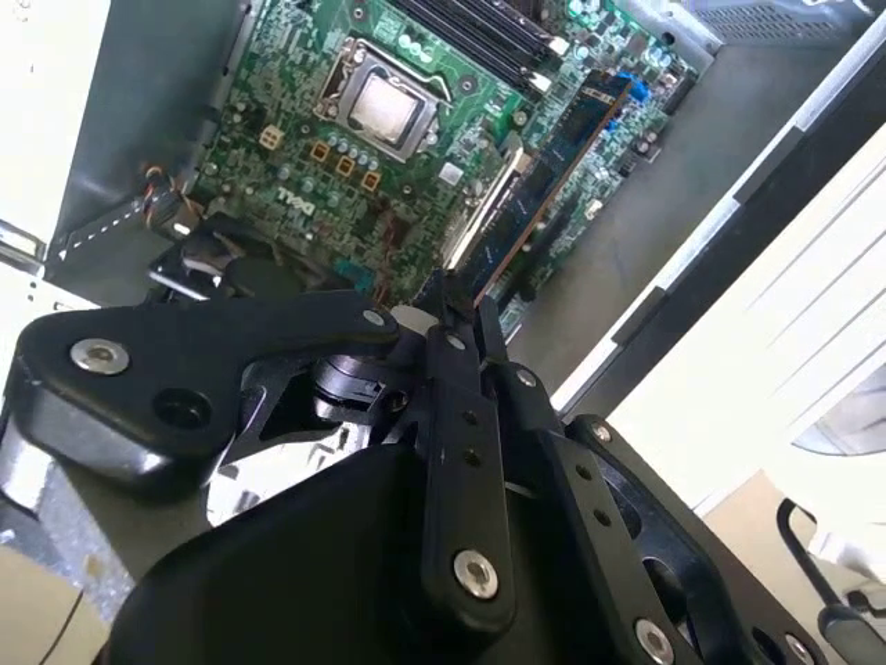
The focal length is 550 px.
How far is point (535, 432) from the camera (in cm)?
9.9
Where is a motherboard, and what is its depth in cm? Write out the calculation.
Position in the image: (385, 125)
Endpoints: (242, 59), (609, 197)
Span in pixels = sqrt((609 - 242)^2 + (197 - 59)^2) = 392 px
Real span ≈ 25.0 cm
Depth = focal length * real span / span in pixels = 550 * 25.0 / 392 = 35.1 cm
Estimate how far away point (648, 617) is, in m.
0.067
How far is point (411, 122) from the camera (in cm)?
34.4
